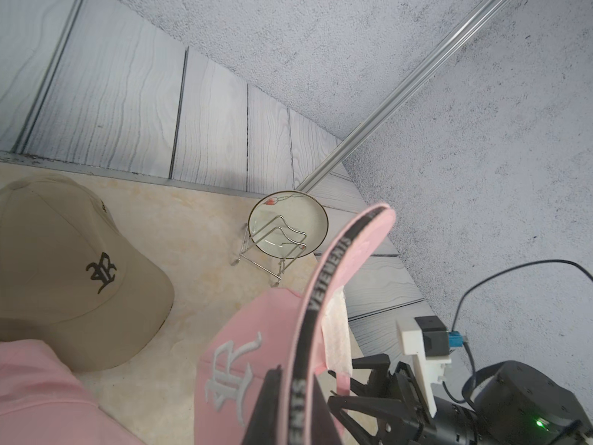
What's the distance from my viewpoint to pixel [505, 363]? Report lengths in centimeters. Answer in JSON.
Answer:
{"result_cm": 25.6}
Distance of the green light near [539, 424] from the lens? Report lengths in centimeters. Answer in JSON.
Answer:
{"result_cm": 22.2}
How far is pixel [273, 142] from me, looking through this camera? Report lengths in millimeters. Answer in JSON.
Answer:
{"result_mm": 614}
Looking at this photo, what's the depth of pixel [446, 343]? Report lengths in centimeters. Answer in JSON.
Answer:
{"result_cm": 25.1}
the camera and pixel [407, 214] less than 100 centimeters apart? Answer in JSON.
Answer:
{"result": true}
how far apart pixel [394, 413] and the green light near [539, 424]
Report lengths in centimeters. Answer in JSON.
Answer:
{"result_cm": 12.1}
